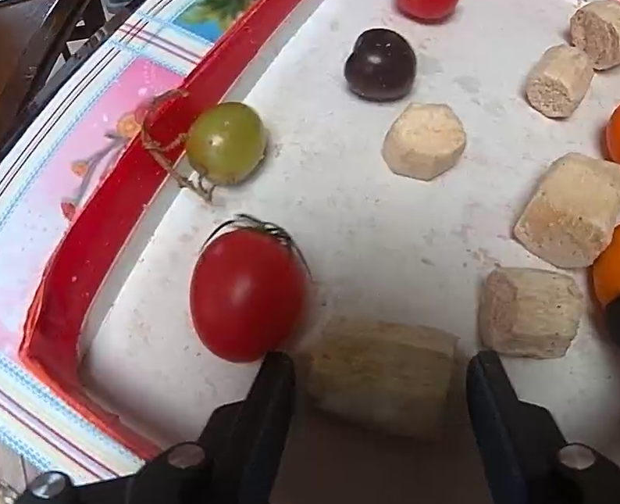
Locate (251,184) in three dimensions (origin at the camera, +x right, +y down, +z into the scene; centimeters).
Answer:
(-2.0, -2.2, 15.8)

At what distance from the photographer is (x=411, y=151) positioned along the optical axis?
0.480 ft

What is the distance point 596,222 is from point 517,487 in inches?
3.43

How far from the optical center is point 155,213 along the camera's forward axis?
5.87 inches

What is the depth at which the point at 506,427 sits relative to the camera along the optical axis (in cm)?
8.3

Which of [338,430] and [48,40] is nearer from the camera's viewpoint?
[338,430]

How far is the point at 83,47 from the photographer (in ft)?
0.604

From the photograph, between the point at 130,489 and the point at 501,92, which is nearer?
the point at 130,489

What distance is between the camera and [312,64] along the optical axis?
184 millimetres

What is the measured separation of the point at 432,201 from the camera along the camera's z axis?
0.154 m

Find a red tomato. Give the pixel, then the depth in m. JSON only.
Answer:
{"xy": [247, 292], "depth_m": 0.114}

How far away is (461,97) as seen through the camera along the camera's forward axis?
0.177m

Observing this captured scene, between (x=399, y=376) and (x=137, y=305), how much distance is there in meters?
0.082

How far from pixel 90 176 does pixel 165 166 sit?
4.3cm

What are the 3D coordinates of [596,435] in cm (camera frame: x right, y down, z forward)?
(8.4, 5.7, 11.8)

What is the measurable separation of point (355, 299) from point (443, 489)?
0.060 metres

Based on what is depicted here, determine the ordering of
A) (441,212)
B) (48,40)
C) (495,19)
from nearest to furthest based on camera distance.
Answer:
(441,212) → (495,19) → (48,40)

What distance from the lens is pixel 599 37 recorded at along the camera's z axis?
0.567 feet
